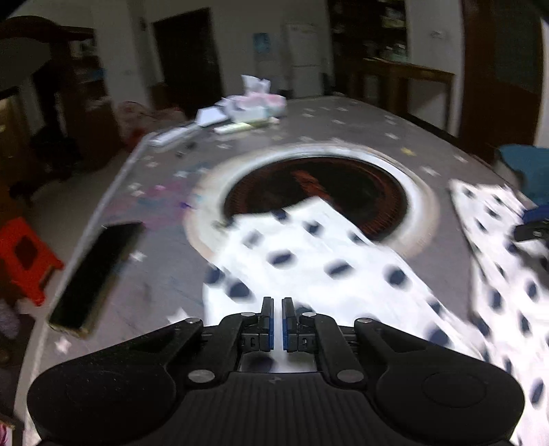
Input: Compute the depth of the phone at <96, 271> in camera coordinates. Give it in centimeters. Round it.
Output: 23 centimeters.
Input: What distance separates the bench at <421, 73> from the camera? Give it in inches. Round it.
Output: 60 inches.
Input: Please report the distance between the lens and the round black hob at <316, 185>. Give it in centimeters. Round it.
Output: 33 centimeters.
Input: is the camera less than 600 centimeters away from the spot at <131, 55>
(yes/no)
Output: Yes.
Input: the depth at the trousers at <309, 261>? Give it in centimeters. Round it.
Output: 22 centimeters.
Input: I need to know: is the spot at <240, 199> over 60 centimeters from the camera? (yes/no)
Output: No.
